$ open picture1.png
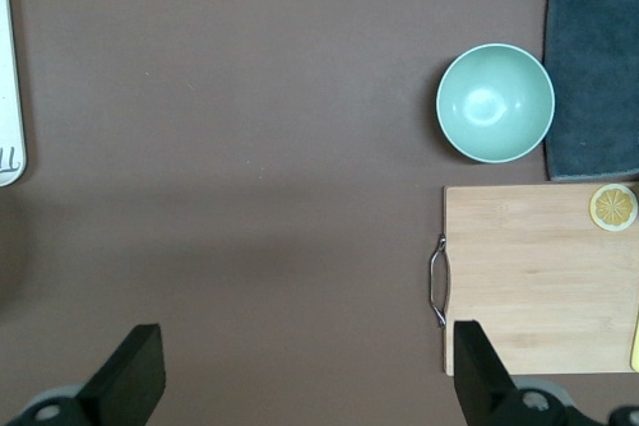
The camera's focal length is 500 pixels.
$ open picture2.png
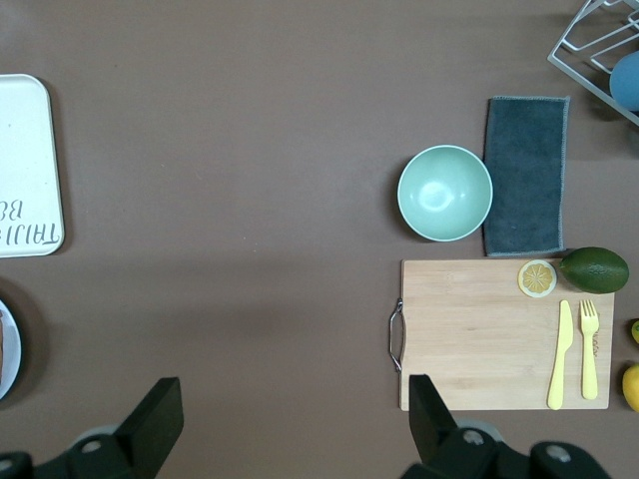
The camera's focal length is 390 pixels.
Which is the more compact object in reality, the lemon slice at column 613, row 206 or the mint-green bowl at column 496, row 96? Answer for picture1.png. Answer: The lemon slice.
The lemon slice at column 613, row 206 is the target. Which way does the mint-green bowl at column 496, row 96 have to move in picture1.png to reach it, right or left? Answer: Right.
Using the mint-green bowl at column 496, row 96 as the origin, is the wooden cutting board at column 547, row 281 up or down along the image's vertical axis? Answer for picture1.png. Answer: Down.
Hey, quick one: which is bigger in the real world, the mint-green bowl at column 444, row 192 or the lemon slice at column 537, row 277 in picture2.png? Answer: The mint-green bowl.
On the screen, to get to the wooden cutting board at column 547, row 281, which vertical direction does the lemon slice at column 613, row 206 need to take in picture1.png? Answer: Down.
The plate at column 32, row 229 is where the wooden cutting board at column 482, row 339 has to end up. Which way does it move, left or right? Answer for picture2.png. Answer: Left.
